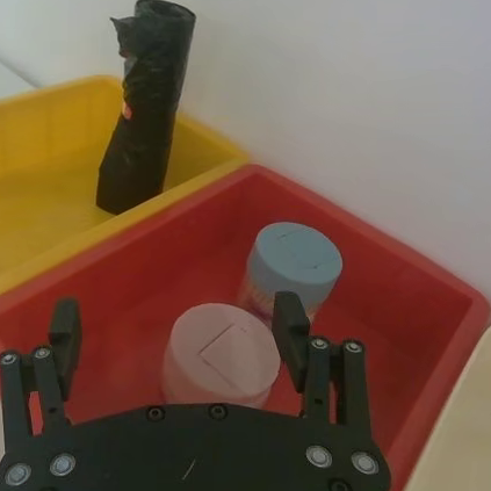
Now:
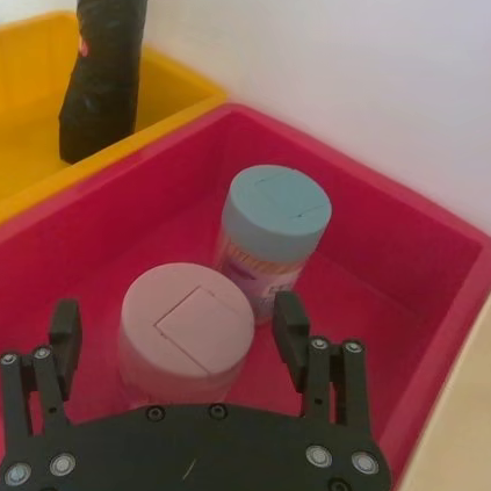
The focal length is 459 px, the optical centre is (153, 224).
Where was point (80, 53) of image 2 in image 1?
[123, 116]
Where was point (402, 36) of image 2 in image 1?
[402, 119]
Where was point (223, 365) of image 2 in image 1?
[255, 389]
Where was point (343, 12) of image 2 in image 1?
[352, 95]
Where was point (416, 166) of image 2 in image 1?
[415, 228]
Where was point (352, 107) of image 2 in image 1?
[359, 174]
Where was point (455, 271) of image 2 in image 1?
[450, 321]
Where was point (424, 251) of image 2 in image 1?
[422, 302]
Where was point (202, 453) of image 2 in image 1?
on the gripper
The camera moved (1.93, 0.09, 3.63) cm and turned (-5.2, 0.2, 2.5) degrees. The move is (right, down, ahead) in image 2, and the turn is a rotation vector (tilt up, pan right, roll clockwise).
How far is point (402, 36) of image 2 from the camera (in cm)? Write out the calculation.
In image 1: (402, 119)
Lens distortion: small
Without the rotation = (402, 119) rotated by (5.2, -0.2, -2.5) degrees = (401, 63)
Parallax in y = 63 - 36 = 27 px
Pixels from centre = 63 - 224 = -161 px
Depth = (focal length * move down - pixels from centre * move ahead) / parallax = (459 * 0.09 - (-161) * 3.63) / 27 = (41.31 - (-584.43)) / 27 = 625.74 / 27 = 23.2 cm
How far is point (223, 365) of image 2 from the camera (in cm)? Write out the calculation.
In image 1: (255, 389)
Lens distortion: small
Without the rotation = (255, 389) rotated by (5.2, -0.2, -2.5) degrees = (257, 339)
Parallax in x = 257 - 223 = 34 px
Pixels from centre = 257 - 153 = 104 px
Depth = (focal length * move right - pixels from centre * move ahead) / parallax = (459 * 1.93 - 104 * 3.63) / 34 = (885.87 - 377.52) / 34 = 508.35 / 34 = 15.0 cm
